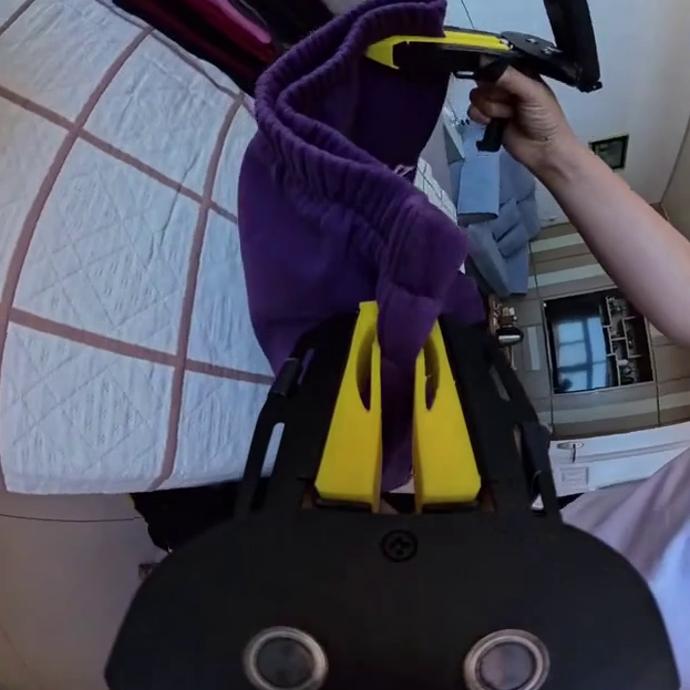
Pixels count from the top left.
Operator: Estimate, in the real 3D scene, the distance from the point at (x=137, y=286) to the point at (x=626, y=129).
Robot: approx. 411.6cm
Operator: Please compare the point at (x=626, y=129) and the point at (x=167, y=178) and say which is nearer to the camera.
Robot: the point at (x=167, y=178)
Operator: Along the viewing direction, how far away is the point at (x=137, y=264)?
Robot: approx. 31.5cm
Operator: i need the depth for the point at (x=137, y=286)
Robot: approx. 31.5cm
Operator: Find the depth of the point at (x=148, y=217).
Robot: approx. 32.3cm
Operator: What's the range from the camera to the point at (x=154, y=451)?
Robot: approx. 32.1cm
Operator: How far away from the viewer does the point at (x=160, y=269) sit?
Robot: approx. 33.7cm
